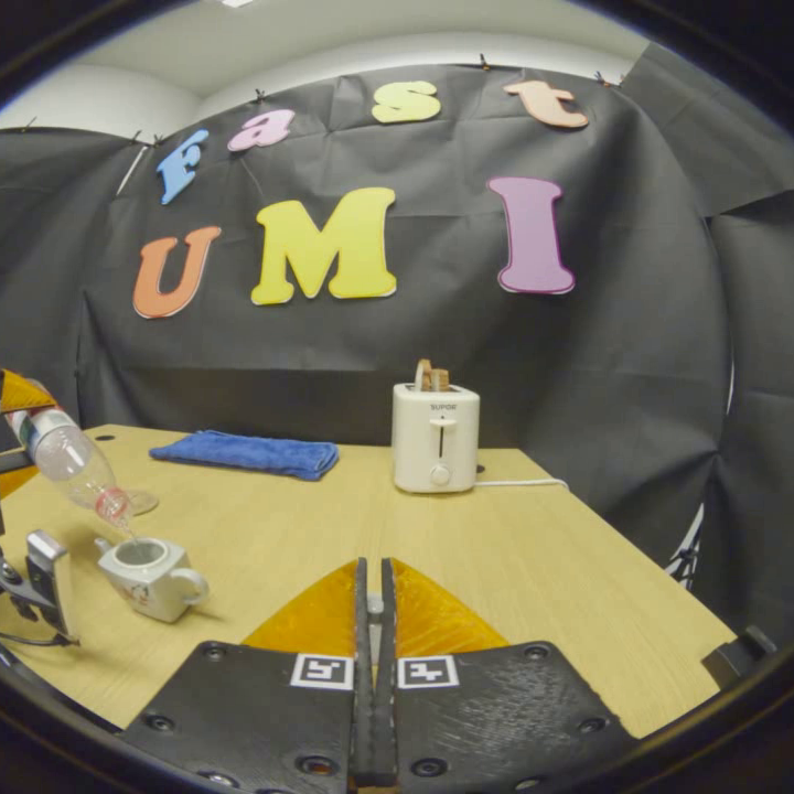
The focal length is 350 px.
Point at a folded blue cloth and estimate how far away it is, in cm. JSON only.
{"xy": [249, 454], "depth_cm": 60.9}
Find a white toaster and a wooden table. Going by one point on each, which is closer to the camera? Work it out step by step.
White toaster: at (437, 437), depth ≈ 49.4 cm
Wooden table: at (553, 573), depth ≈ 26.9 cm
Comparison: 26.9 < 49.4
Closer: wooden table
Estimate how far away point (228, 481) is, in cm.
53.2
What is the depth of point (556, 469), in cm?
69.1
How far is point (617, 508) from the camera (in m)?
0.620
